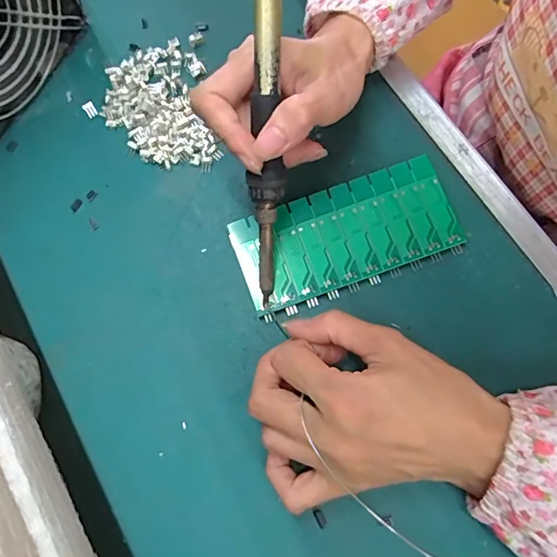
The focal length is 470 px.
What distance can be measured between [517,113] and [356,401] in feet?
0.794

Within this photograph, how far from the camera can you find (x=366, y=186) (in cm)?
30.4

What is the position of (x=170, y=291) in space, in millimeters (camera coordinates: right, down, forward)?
(-70, 8, 302)

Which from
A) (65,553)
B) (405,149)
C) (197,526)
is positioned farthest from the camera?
(405,149)

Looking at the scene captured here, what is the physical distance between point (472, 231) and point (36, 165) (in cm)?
30.8

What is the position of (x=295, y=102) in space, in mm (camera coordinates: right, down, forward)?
(8, -88, 233)

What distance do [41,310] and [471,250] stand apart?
27.6 cm

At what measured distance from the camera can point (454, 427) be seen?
0.710ft

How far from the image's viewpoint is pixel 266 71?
0.231 metres

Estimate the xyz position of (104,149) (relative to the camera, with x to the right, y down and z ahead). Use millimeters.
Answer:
(-126, -94, 339)

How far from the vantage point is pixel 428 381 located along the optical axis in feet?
0.729

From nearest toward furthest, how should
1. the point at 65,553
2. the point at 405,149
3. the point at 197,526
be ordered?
the point at 65,553, the point at 197,526, the point at 405,149

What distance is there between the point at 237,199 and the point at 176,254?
0.183 ft

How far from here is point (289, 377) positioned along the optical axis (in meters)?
0.230

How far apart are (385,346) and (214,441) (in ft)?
0.379

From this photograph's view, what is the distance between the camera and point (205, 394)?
28.3 cm

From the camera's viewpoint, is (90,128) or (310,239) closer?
(310,239)

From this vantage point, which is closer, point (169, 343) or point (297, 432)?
point (297, 432)

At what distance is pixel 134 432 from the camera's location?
274 millimetres

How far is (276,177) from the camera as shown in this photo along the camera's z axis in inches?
9.77

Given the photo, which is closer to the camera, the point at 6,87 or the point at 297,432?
the point at 297,432

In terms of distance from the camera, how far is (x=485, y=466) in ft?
0.713

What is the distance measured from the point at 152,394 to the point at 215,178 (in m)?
0.151
